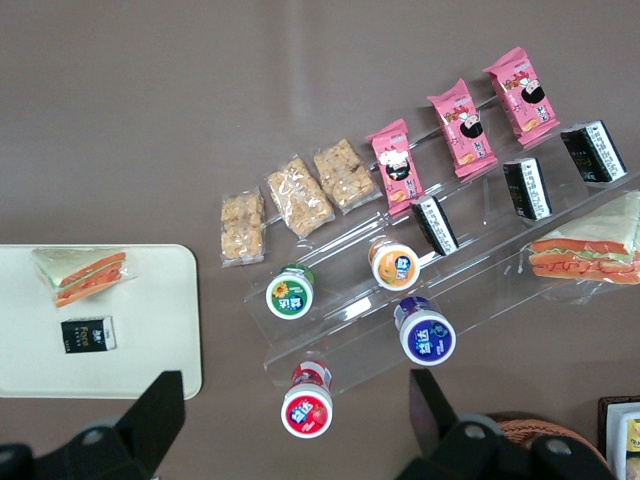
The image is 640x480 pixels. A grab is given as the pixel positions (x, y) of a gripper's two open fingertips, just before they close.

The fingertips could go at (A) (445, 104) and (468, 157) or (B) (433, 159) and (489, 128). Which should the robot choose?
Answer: B

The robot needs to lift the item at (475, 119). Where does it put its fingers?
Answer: [[427, 138], [490, 134]]

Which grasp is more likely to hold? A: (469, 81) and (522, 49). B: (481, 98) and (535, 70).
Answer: B

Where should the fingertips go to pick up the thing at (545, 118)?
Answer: [[498, 123], [561, 128]]

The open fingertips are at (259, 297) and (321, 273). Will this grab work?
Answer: Yes

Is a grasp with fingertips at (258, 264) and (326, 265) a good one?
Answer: No

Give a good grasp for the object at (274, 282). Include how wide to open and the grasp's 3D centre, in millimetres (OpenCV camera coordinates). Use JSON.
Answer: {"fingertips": [[264, 276], [318, 304]], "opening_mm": 76, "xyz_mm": [-41, 63, 485]}

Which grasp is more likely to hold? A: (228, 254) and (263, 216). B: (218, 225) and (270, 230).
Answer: B

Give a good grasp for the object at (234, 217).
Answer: [[217, 230], [272, 239]]

